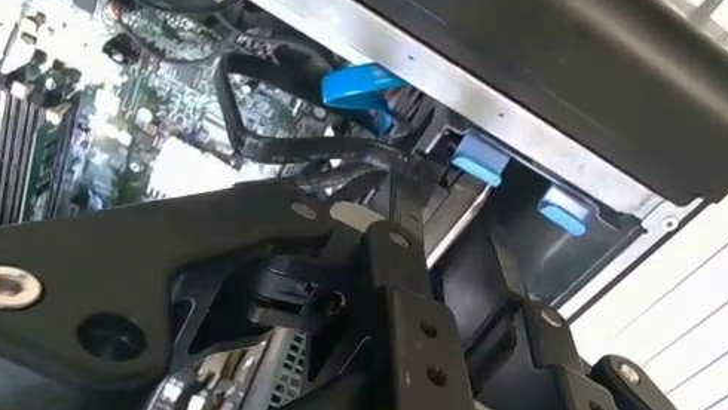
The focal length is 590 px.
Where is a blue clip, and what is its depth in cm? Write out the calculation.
Location: (559, 207)
Edge pixels: (544, 197), (586, 225)
Size in the image = √((586 − 544)² + (225 − 197)²) = 50 px
Actual size ≈ 1.6 cm
Distance from the camera = focal length × actual size ÷ size in the image = 590 × 1.6 ÷ 50 = 18.9 cm
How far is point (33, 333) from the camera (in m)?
0.06
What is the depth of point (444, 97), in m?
0.16
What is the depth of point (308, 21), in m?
0.15
